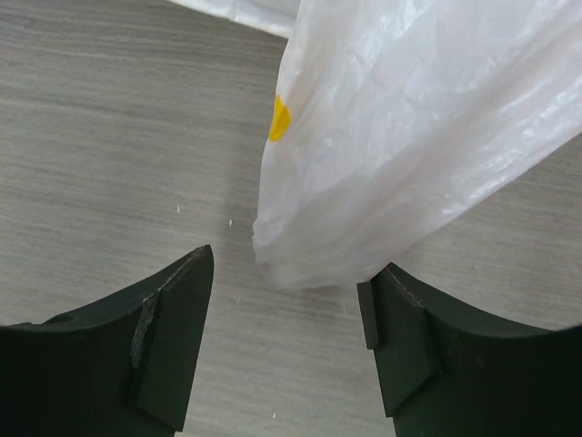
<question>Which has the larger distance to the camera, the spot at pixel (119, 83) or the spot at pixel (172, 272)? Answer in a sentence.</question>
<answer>My answer is the spot at pixel (119, 83).</answer>
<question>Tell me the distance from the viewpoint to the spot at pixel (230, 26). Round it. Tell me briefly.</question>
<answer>Roughly 22 cm from the viewpoint.</answer>
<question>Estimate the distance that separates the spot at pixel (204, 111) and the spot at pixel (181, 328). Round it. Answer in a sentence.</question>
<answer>The distance is about 15 cm.</answer>
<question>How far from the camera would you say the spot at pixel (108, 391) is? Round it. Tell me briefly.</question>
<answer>About 7 cm.</answer>
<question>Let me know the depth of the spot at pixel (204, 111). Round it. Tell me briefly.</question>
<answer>22 cm, roughly.</answer>
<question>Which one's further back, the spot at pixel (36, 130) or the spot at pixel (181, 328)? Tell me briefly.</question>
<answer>the spot at pixel (36, 130)</answer>
